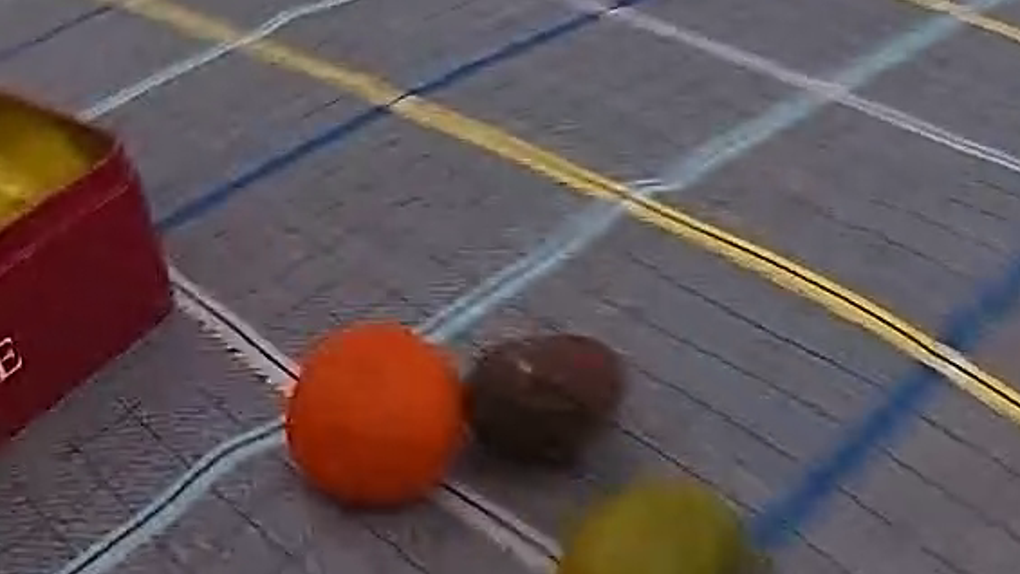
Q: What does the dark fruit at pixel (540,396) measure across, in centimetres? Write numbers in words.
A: three centimetres
